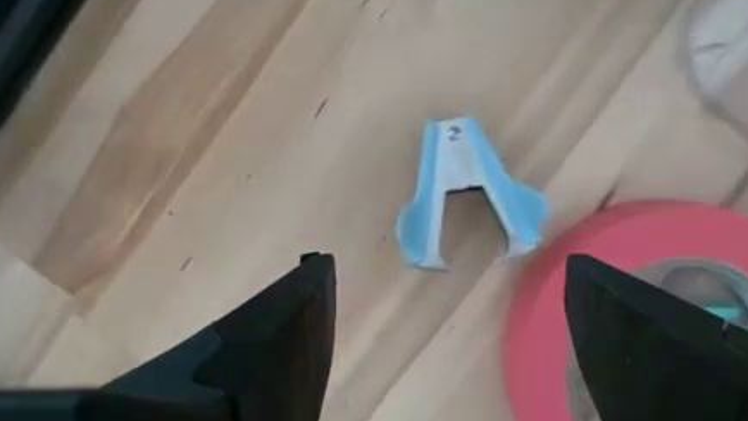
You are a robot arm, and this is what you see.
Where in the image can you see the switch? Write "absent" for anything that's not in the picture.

absent

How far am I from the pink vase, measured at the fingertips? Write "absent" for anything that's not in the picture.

absent

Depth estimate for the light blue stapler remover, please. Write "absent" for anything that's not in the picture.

Estimated at 0.191m.

